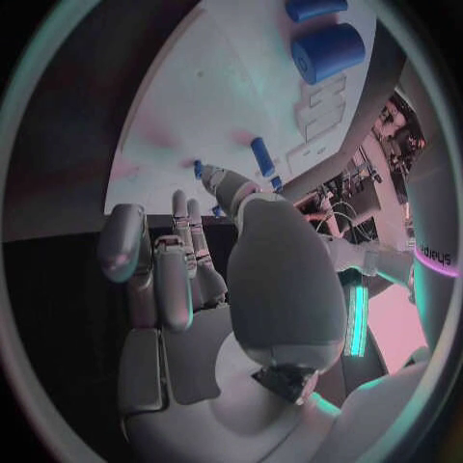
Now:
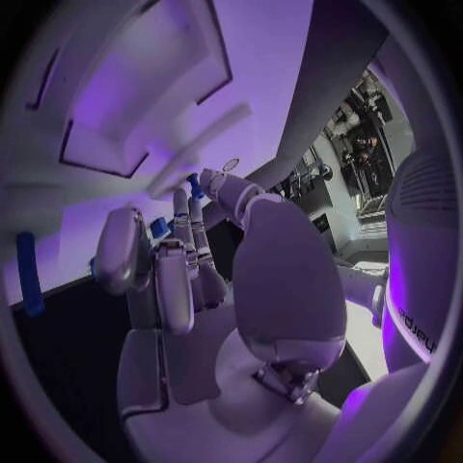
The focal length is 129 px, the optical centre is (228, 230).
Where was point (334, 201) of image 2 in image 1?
[382, 204]
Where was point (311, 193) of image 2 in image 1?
[360, 194]
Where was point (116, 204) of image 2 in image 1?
[276, 156]
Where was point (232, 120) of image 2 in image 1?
[329, 130]
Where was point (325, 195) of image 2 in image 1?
[374, 197]
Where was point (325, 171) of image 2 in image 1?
[374, 172]
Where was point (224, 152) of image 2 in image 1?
[321, 144]
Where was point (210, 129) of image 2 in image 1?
[322, 133]
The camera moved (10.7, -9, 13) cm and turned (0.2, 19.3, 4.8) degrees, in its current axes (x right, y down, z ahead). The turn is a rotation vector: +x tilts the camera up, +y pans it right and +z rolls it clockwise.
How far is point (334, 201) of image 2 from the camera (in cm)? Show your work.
Match in image 1: (382, 204)
Lens distortion: too large to triangulate
Estimated depth ≈ 224.4 cm
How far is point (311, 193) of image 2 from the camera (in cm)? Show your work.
Match in image 1: (360, 194)
Lens distortion: too large to triangulate
Estimated depth ≈ 131.0 cm
